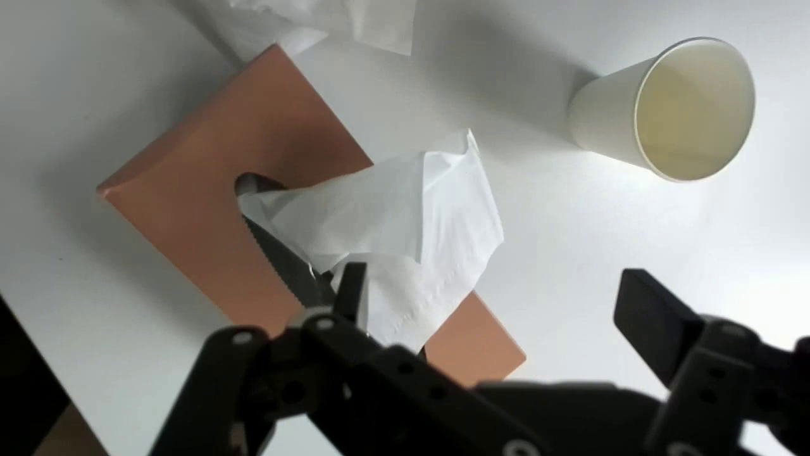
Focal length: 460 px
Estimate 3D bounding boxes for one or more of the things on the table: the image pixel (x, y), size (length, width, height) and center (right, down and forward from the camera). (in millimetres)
white paper cup: [683, 113]; [85, 82, 108]; [174, -84, 341] mm

